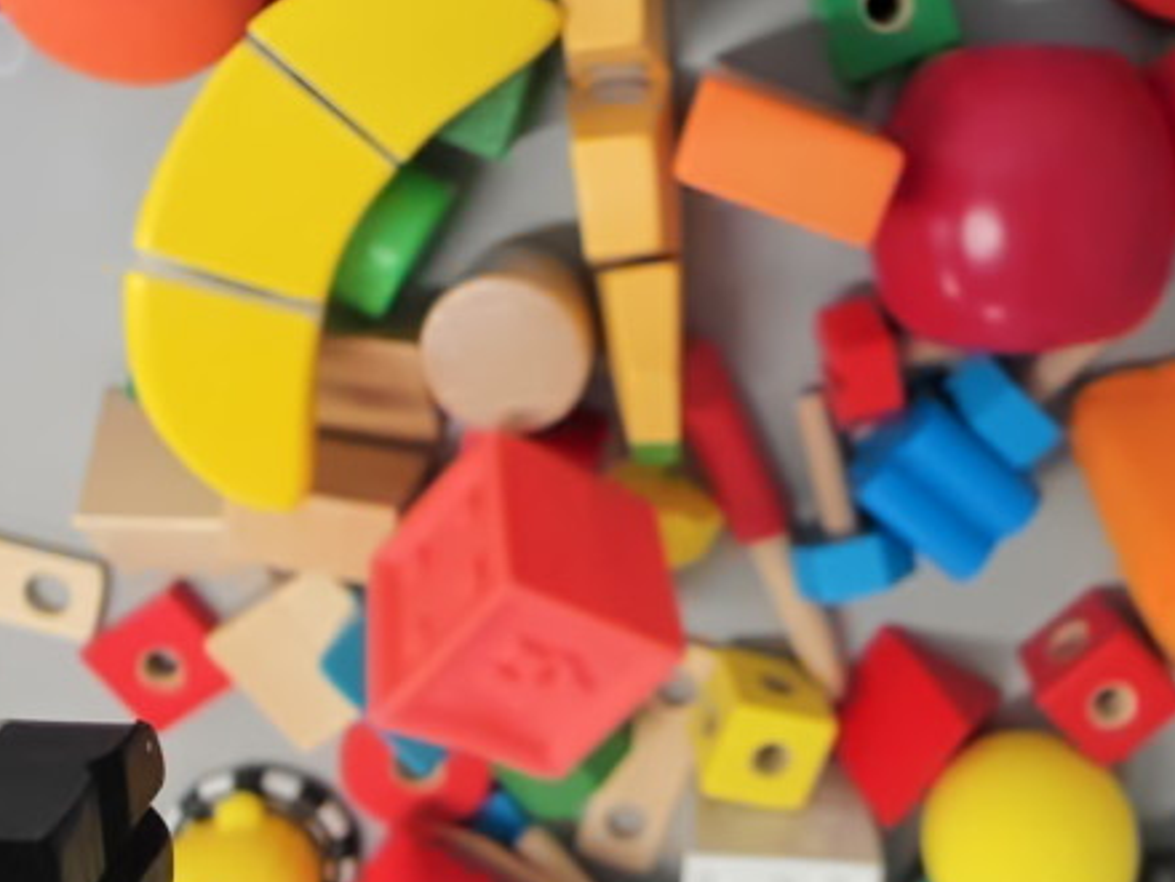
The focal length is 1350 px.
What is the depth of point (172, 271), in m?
0.30
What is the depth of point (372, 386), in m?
0.36
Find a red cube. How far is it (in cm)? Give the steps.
Location: (524, 629)
Edges: (483, 756), (571, 462)
Size in pixels = sqrt((571 - 483)^2 + (756 - 462)^2) = 307 px
Actual size: about 7.6 cm
Distance from the camera = focal length * actual size / size in pixels = 1350 * 7.6 / 307 = 33.4 cm
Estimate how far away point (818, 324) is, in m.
0.38
